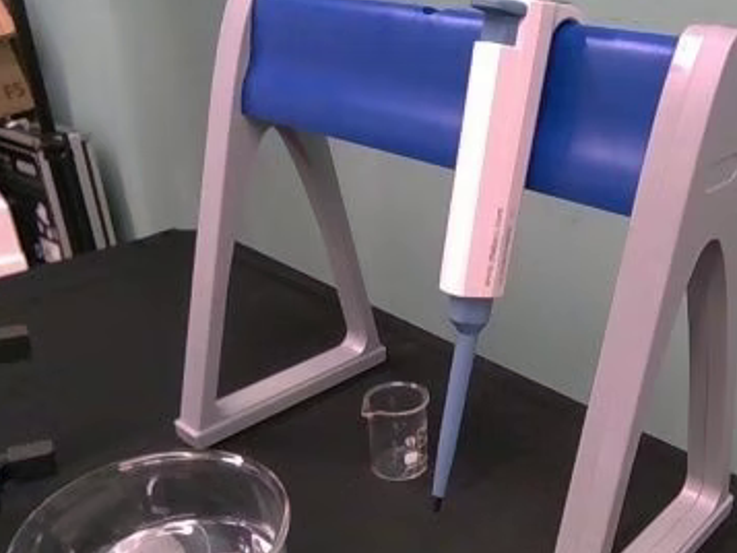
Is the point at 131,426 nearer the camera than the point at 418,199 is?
yep
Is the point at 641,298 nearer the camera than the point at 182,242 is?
yep
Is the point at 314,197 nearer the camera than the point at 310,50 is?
nope
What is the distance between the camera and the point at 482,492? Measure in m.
around 0.474 metres
